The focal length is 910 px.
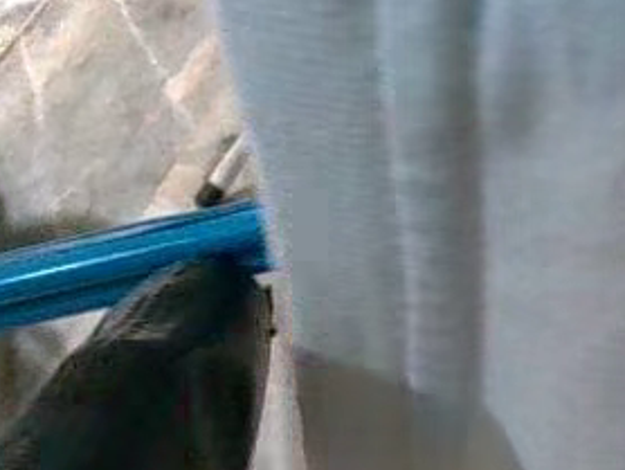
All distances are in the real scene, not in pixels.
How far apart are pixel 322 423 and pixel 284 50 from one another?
46mm

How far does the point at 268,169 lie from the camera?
7.5cm

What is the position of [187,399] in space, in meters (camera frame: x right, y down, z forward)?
(-0.010, 0.013, 0.076)

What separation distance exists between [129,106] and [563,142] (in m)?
1.040

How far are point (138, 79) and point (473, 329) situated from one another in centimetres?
105.4

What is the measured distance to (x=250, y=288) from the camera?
9.0 cm

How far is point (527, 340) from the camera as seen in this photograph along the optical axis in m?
0.078

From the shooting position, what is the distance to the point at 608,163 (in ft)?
0.208

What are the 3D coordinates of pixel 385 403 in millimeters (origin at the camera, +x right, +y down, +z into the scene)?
(7, 17, 92)

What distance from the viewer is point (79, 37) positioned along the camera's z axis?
1157mm

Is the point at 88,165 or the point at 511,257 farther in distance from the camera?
the point at 88,165

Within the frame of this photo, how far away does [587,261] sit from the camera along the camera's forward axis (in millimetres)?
69

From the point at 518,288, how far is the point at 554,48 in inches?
0.87

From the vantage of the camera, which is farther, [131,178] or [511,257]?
[131,178]

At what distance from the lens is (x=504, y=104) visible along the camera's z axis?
0.065 meters

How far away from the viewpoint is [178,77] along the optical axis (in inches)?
42.97

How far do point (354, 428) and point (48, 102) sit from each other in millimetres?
1055

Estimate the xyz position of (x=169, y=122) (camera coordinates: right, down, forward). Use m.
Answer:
(-0.152, -0.121, 1.051)

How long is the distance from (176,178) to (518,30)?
3.126 ft

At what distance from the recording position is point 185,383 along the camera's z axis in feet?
0.251
